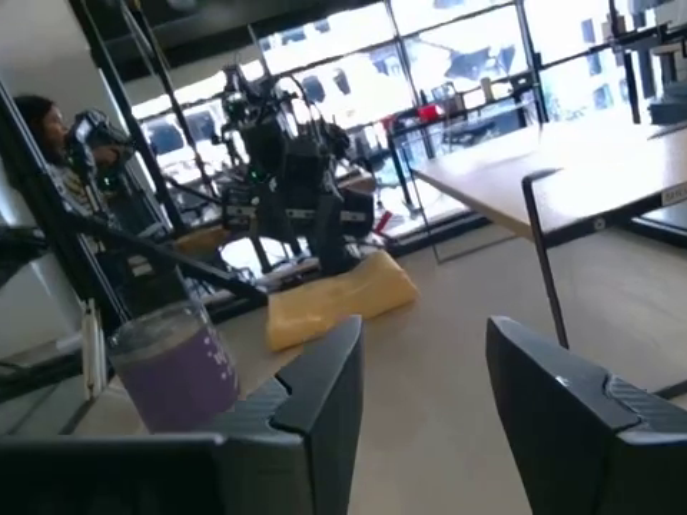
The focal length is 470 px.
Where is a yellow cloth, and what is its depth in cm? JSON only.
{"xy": [371, 291], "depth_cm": 60.8}
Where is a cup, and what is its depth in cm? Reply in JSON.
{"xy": [168, 352], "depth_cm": 44.2}
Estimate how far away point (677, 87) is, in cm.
365.0
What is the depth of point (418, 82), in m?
4.41
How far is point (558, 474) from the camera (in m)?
0.07
